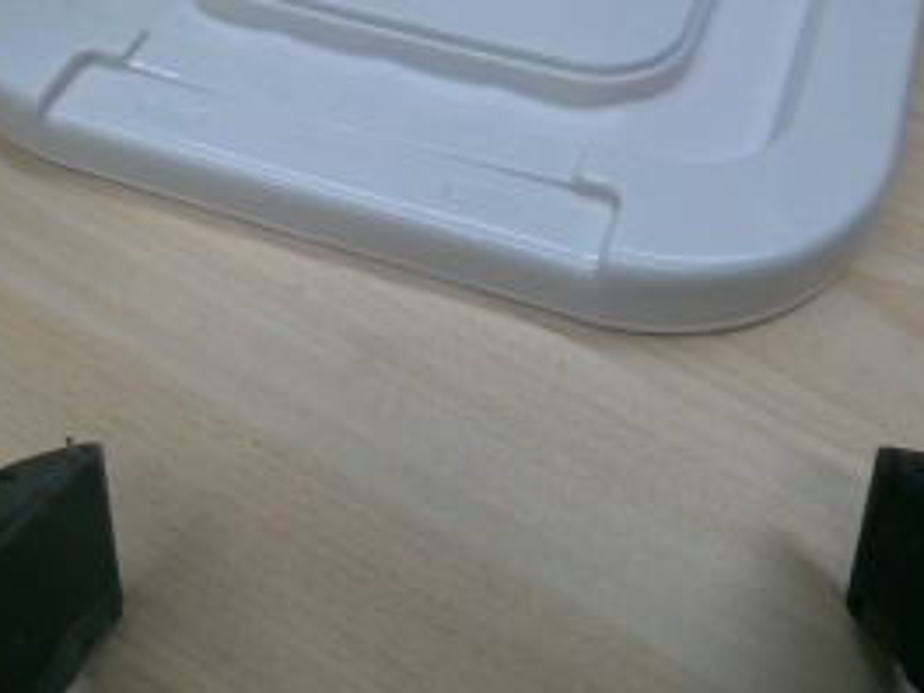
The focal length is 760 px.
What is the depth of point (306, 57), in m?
0.134
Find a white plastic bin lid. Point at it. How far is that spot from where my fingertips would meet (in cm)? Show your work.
Where the fingertips would meet: pixel (475, 463), depth ≈ 11.2 cm
White plastic bin lid: pixel (614, 159), depth ≈ 11.4 cm
Forward = object depth - fingertip depth = 11.4 - 11.2 = 0.2 cm
Right of the fingertips ≈ 2.1 cm
Down from the fingertips ≈ -4.6 cm
Straight-line distance = √(forward² + right² + down²) = √(0.2² + 2.1² + (-4.6)²) = 5.1 cm
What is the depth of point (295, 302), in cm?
11.8
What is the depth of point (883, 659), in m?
0.093
